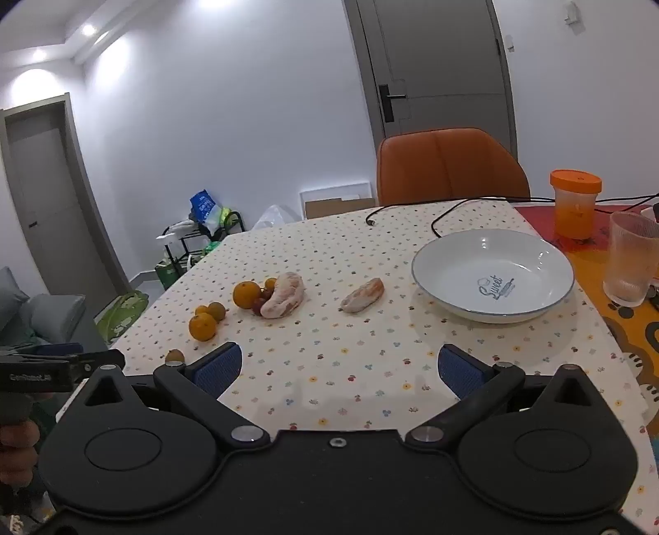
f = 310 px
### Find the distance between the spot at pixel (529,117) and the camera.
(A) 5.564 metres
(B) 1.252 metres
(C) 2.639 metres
(B) 1.252 metres

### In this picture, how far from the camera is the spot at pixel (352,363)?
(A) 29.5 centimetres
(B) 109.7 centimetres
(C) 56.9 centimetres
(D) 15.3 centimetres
(A) 29.5 centimetres

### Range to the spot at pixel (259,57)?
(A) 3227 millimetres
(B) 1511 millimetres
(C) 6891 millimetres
(B) 1511 millimetres

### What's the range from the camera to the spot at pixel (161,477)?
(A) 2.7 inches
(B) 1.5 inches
(B) 1.5 inches

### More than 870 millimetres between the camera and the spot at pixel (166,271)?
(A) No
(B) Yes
(B) Yes

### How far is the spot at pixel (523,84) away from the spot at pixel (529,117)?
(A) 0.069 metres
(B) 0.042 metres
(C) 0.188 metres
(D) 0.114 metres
(C) 0.188 metres

